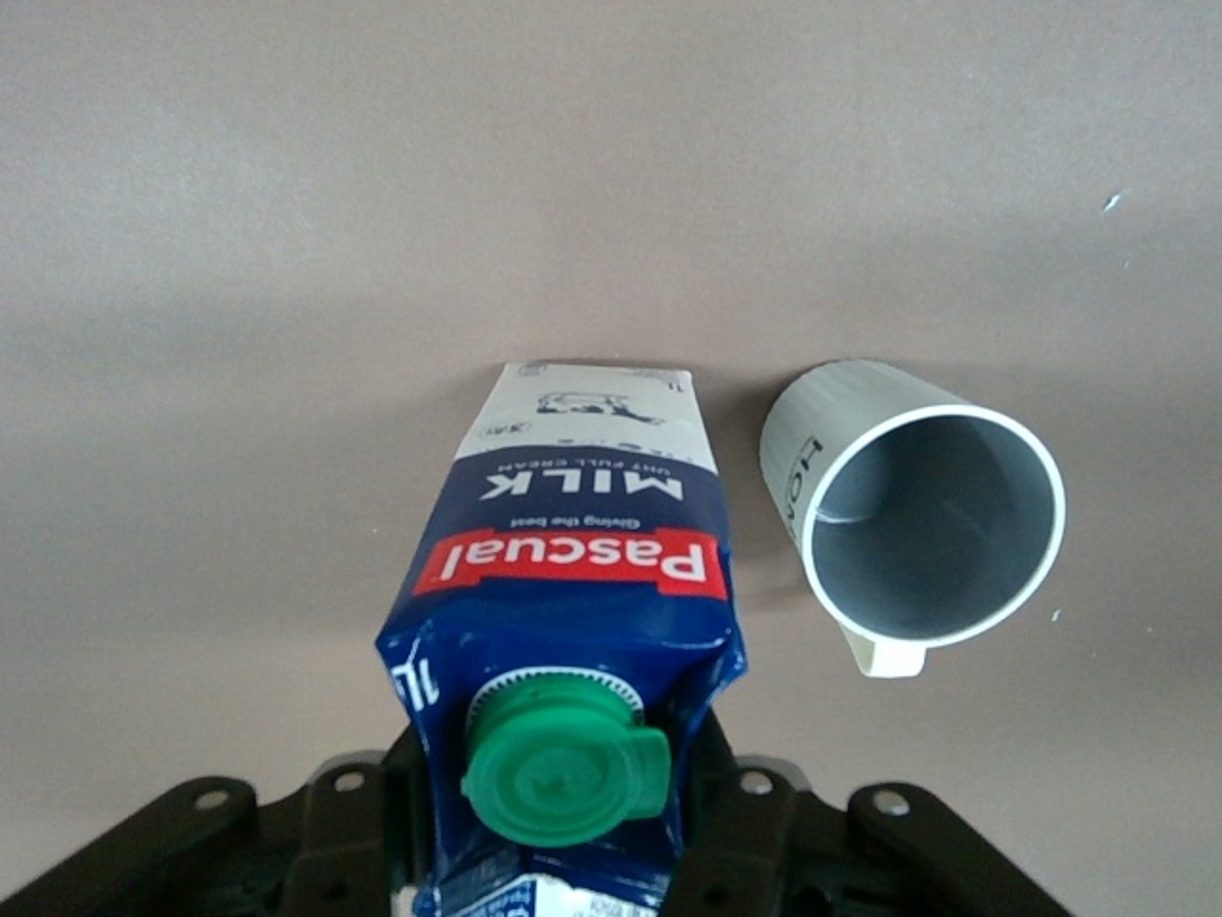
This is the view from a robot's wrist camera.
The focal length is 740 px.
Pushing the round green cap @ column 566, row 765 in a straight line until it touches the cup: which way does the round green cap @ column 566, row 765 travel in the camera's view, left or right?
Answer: Right
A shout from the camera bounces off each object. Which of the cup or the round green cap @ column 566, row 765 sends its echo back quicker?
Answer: The round green cap
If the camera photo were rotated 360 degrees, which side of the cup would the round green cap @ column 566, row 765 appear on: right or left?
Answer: Left
